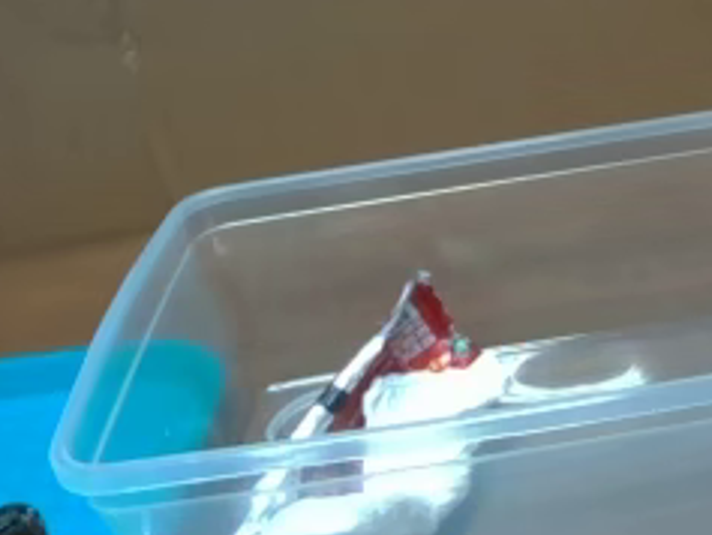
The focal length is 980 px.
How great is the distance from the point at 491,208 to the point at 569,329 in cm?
7.2

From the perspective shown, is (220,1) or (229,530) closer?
(229,530)

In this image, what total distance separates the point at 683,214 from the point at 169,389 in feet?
0.74

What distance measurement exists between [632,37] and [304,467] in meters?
0.41

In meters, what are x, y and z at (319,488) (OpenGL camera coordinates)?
(-0.008, -0.059, -0.270)

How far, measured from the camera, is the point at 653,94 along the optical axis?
0.59 m

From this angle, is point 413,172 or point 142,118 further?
point 142,118

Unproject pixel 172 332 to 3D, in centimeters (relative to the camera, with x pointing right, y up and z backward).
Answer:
(-6.5, -2.3, -38.0)

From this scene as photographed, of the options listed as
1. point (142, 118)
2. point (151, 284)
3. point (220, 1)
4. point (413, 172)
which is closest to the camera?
point (151, 284)

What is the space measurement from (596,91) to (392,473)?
0.39m

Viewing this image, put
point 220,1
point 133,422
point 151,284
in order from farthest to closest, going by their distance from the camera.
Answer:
point 220,1, point 151,284, point 133,422

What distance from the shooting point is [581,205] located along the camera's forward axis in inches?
16.44

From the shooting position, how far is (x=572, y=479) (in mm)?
269

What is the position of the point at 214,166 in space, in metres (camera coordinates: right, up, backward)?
(-0.085, 0.064, -0.634)

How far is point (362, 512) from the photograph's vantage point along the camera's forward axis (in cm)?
27.7

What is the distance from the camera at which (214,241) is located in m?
0.42

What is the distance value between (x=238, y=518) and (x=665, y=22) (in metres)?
0.42

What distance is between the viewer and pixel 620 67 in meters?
0.58

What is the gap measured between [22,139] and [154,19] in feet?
0.38

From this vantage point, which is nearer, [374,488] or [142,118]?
[374,488]

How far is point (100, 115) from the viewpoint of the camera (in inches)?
24.44

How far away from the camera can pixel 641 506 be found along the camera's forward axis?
27.5cm

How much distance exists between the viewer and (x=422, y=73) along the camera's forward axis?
1.952ft
